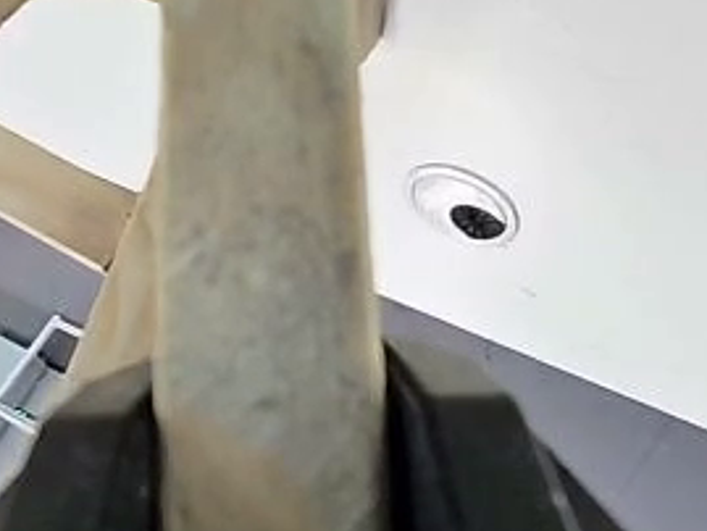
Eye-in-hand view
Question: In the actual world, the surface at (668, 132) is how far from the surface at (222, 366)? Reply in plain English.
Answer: The actual distance between the surface at (668, 132) and the surface at (222, 366) is close to 26.1 cm.

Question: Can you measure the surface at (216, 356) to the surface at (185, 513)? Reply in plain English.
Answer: As the crow flies, the surface at (216, 356) to the surface at (185, 513) is 1.5 cm.

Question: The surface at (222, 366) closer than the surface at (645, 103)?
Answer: Yes

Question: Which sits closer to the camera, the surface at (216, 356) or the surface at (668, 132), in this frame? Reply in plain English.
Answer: Depth-wise, of the surface at (216, 356) and the surface at (668, 132), the nearer is the surface at (216, 356).

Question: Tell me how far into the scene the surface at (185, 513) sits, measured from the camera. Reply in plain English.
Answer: Relative to the camera, the surface at (185, 513) sits at a depth of 6.9 cm.

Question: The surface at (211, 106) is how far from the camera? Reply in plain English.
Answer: The camera's distance to the surface at (211, 106) comes out to 8.5 cm.

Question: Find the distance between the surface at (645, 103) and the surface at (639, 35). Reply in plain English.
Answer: The 3D distance between the surface at (645, 103) and the surface at (639, 35) comes to 2.8 cm.

